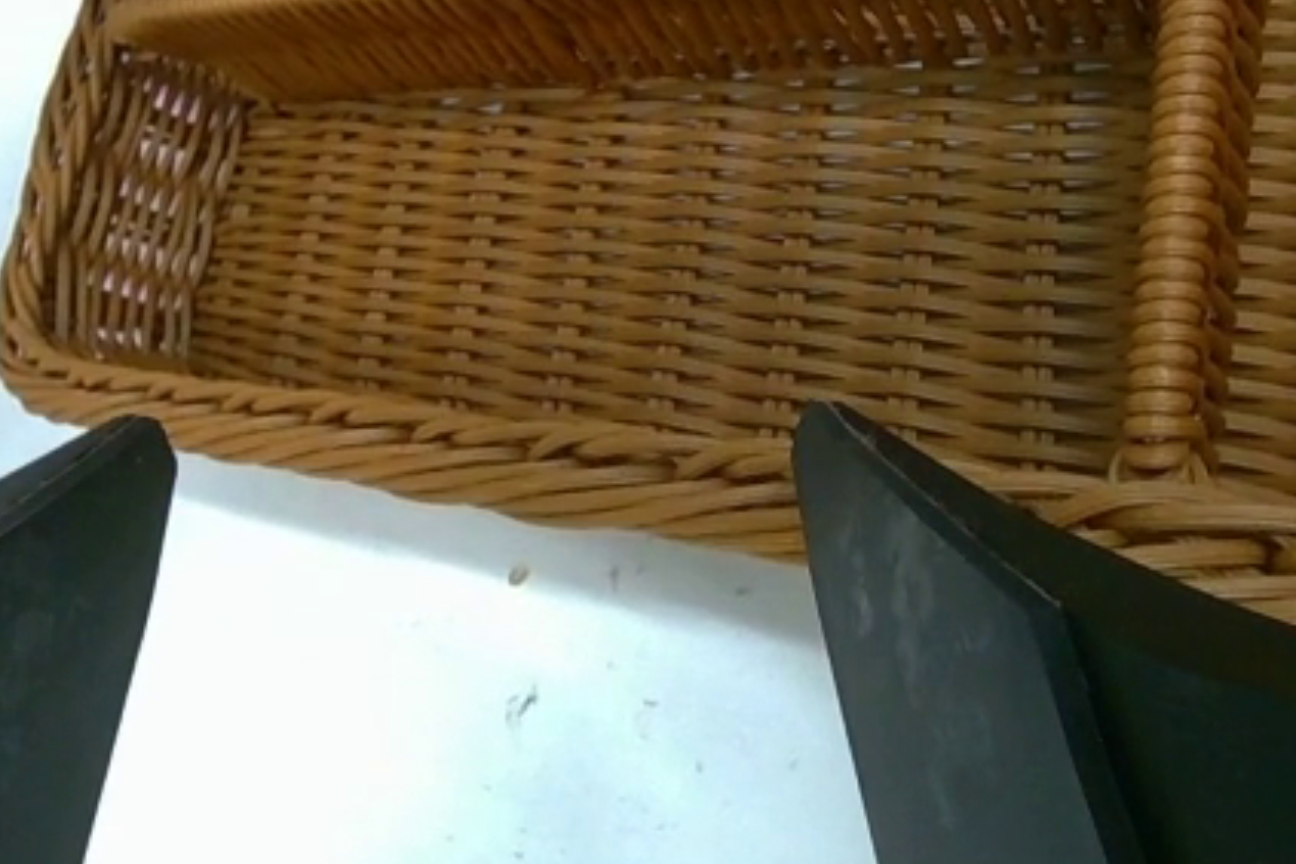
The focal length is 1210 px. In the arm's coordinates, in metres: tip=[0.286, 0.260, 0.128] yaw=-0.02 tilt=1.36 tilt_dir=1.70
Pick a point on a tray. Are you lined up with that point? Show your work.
Tray: pixel (546, 301)
Where the gripper would land if lowered straight down: (658, 510)
Gap right in the picture ≈ -0.052 m
Gap up in the picture ≈ 0.067 m
Picture right, in the arm's axes = (cos(yaw), sin(yaw)) = (cos(-0.02), sin(-0.02)) = (1.000, -0.020)
Picture up, in the arm's axes = (-sin(yaw), cos(yaw)) = (0.020, 1.000)
Move = gap right · picture right + gap up · picture up = -0.052 · (1.000, -0.020) + 0.067 · (0.020, 1.000) = (-0.051, 0.068) m
Goal = tip + move = (0.286, 0.260) + (-0.051, 0.068) = (0.235, 0.328) m
Distance to move = √((-0.051)² + 0.068²) = 0.085 m
Lined up (within 0.02 m)? 0.085 ≥ 0.02, so no
